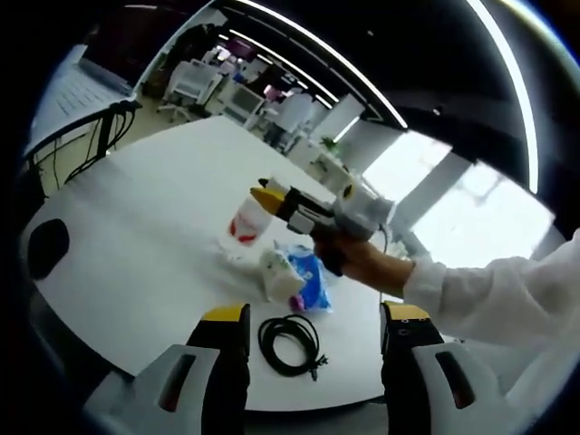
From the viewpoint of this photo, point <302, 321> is 13.4 inches away.
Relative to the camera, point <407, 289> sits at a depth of 9.9 inches.
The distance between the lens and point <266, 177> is 28.0 inches.
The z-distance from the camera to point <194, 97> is 72.9 inches.
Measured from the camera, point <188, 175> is 15.4 inches away.
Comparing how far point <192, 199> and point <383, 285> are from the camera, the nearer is point <383, 285>.
